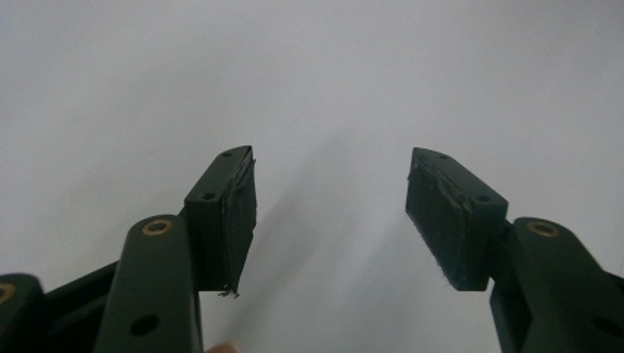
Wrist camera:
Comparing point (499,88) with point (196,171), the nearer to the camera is point (196,171).
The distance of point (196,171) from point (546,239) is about 12.7 cm.
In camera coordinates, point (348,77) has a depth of 16.4 cm.
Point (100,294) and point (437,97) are 16.2 cm apart.
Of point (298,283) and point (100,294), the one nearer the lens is point (100,294).
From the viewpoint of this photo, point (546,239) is 6.9 cm away.
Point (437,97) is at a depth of 16.6 cm.
